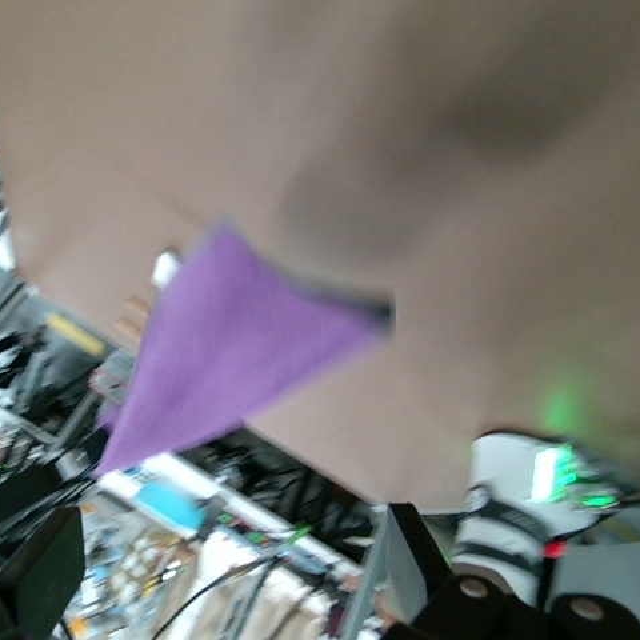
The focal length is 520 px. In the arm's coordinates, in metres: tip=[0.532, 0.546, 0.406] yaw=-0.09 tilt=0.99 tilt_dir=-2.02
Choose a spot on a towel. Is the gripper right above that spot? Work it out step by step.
Towel: pixel (228, 342)
Where the gripper would land: above the image
Offset right in the image ≈ -0.082 m
Offset up in the image ≈ -0.144 m
Image right, in the arm's axes = (cos(yaw), sin(yaw)) = (cos(-0.09), sin(-0.09)) = (0.996, -0.090)
Image up, in the arm's axes = (-sin(yaw), cos(yaw)) = (0.090, 0.996)
Move = offset right * image right + offset up * image up = -0.082 * (0.996, -0.090) + (-0.144) * (0.090, 0.996) = (-0.095, -0.136) m
Goal = tip + move = (0.532, 0.546) + (-0.095, -0.136) = (0.437, 0.410) m
Length of the move = sqrt((-0.095)^2 + (-0.136)^2) = 0.166 m
Lined up (within 0.02 m)? 0.166 >= 0.02, so no
